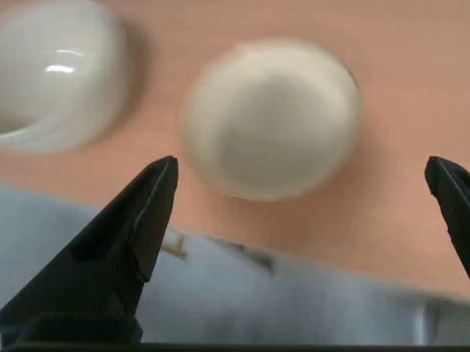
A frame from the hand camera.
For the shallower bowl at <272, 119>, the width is 14 cm.
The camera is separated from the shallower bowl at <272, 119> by 27 cm.
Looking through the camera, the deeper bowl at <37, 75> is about 31 cm away.
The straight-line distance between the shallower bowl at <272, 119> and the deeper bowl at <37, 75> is 23 cm.
